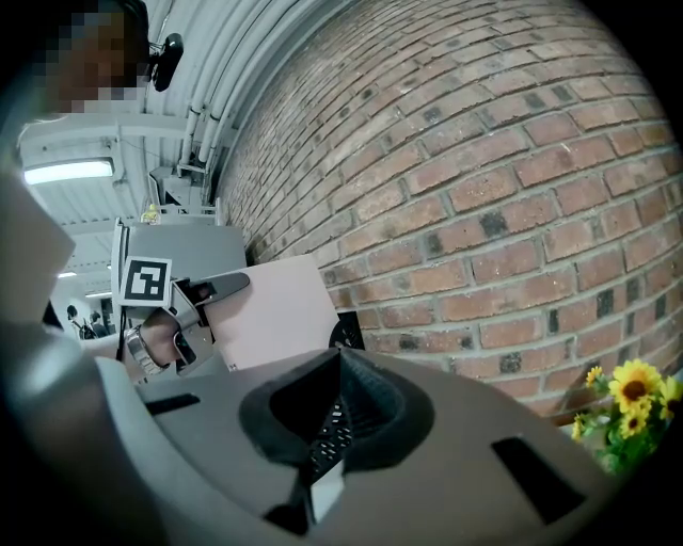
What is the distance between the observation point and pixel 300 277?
1.062 ft

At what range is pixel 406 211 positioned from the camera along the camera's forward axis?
0.278 m

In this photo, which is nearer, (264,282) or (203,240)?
(264,282)

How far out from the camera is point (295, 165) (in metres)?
0.485

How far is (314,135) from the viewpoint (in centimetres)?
41.4

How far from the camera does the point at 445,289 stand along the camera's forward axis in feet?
0.810

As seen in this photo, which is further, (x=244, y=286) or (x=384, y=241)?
(x=384, y=241)

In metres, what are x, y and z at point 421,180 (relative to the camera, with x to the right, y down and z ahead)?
(0.146, -0.163, 0.252)

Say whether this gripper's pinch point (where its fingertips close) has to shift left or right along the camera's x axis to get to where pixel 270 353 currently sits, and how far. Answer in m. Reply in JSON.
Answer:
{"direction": "left", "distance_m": 0.110}

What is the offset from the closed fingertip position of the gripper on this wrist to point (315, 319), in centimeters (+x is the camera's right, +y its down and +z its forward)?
(-4.3, 4.5, 20.9)

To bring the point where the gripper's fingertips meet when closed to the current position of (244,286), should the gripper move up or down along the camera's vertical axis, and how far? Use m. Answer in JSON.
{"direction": "up", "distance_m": 0.028}

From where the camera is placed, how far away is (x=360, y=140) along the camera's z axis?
12.52 inches

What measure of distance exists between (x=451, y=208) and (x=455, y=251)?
0.071 metres

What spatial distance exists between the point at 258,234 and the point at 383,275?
636mm

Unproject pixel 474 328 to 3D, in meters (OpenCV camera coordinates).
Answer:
(0.225, 0.098, 0.217)

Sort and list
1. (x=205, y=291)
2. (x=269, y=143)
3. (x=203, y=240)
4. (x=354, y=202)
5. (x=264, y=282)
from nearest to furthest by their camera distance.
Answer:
(x=205, y=291) < (x=264, y=282) < (x=354, y=202) < (x=203, y=240) < (x=269, y=143)

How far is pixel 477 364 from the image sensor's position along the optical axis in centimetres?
21.0

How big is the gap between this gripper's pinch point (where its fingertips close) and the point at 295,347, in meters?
0.199

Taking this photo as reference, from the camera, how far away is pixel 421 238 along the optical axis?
0.267 m

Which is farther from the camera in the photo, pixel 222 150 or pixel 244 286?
pixel 222 150

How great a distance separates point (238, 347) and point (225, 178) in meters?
1.676

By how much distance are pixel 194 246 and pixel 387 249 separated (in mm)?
698

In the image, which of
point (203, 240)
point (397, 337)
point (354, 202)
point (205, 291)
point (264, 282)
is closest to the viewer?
point (205, 291)

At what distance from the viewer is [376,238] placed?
325 millimetres

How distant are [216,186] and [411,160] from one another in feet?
7.395

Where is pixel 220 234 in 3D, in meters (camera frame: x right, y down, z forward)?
(-0.517, -0.160, 0.594)

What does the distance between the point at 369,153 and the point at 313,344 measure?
1.384ft
